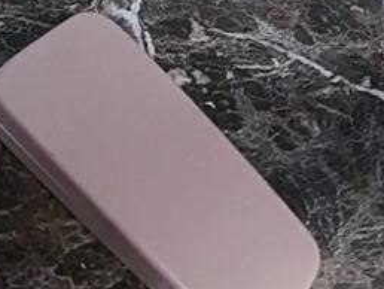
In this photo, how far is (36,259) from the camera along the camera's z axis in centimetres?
20.0

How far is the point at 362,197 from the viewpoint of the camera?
30.7cm

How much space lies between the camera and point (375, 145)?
1.086 feet

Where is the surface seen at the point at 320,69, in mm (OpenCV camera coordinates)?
(85, -50, 330)

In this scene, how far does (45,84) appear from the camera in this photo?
19.7 cm

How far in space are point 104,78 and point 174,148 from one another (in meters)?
0.041

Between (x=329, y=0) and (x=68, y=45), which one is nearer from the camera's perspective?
(x=68, y=45)

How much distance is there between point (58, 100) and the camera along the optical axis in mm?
197

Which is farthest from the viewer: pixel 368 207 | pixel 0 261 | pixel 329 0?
pixel 329 0

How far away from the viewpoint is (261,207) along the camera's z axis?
0.226 m

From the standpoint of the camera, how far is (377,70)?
36.3 centimetres

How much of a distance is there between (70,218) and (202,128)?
0.070m

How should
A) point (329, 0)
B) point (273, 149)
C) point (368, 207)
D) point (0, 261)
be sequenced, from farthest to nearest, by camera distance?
point (329, 0)
point (368, 207)
point (273, 149)
point (0, 261)

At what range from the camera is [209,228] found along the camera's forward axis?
0.688ft

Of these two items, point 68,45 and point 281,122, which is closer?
point 68,45

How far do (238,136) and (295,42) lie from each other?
9.1cm

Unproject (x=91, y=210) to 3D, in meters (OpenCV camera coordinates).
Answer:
(-0.039, 0.026, 0.197)

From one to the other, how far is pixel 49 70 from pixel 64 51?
1.2cm

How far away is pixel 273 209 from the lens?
22.9 cm

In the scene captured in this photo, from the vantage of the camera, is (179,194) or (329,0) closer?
(179,194)

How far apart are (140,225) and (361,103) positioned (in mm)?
206

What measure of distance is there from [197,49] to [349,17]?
6.02 inches

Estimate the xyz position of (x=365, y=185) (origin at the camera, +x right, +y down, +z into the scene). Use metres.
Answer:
(0.110, 0.025, 0.312)
